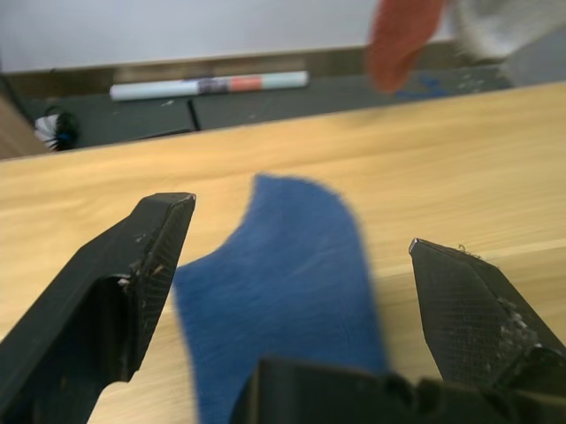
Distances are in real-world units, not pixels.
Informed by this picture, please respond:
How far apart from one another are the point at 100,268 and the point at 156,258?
0.010 m

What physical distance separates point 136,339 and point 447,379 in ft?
0.228

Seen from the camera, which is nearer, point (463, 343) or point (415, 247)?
point (463, 343)

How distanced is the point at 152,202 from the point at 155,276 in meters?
0.021

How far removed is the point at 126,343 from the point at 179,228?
2.8 cm

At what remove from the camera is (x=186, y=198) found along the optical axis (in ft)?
0.294

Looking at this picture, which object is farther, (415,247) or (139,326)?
(415,247)

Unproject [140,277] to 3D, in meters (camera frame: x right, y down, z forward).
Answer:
(-0.026, 0.012, 0.062)

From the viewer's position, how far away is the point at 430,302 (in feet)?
0.304

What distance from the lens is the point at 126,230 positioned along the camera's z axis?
72 millimetres

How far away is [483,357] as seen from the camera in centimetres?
7.0

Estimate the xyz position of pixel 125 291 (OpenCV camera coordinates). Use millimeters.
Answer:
(-28, 14, 61)

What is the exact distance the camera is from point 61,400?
6.0cm

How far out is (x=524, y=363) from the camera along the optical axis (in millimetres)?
62

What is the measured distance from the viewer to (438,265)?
92 millimetres

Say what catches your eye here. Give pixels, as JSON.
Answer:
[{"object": "tube", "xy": [209, 86]}]

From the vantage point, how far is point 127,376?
0.070m

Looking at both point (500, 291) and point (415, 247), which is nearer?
point (500, 291)
